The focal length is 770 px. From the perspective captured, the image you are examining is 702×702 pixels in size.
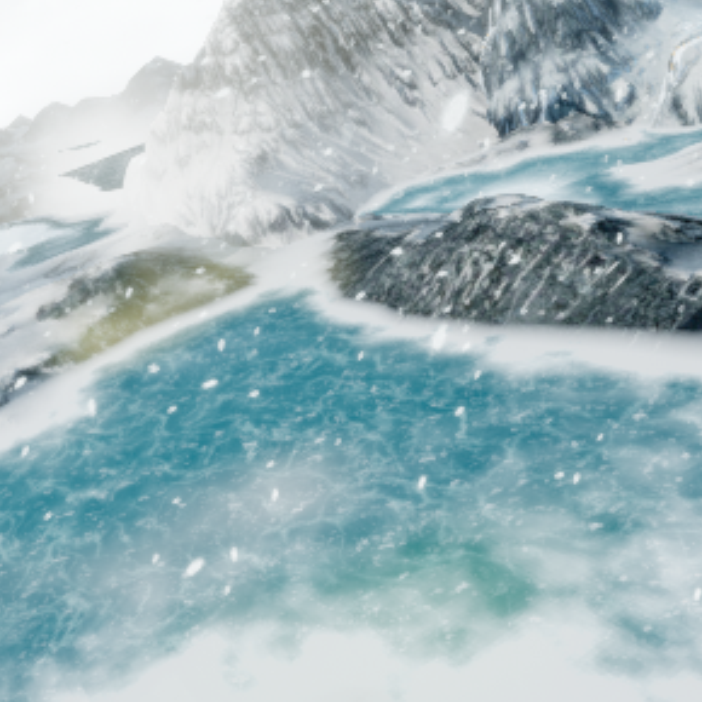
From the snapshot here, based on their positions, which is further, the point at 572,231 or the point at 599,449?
the point at 572,231

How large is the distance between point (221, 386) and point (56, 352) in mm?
3399

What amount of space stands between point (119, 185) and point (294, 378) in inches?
888

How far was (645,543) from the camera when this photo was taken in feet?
20.8

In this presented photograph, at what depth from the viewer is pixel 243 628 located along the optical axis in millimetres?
6028

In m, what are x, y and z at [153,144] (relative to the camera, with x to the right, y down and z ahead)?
(-5.13, -5.27, 19.58)

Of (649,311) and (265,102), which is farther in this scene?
(265,102)

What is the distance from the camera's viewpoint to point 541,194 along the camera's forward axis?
605 inches

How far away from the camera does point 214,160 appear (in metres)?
18.0

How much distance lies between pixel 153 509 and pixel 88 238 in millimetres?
15311

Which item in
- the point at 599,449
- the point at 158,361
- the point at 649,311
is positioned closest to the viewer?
the point at 599,449

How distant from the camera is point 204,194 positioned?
1746 cm

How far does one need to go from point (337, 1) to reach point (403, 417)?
49.8 ft

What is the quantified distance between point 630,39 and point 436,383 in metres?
13.3

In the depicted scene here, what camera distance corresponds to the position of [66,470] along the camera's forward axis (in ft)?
29.5

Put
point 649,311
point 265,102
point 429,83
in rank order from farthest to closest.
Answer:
point 429,83, point 265,102, point 649,311

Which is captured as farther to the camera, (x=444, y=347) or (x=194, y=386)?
(x=194, y=386)

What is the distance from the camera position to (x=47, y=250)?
21.3 metres

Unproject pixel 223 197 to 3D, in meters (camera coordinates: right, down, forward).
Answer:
(-2.85, -3.31, 16.86)

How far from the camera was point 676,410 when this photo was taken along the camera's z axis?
25.8ft

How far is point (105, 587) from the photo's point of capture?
22.5ft

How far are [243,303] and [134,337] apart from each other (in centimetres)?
191

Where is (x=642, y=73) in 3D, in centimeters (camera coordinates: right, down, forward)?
(579, -570, 1833)
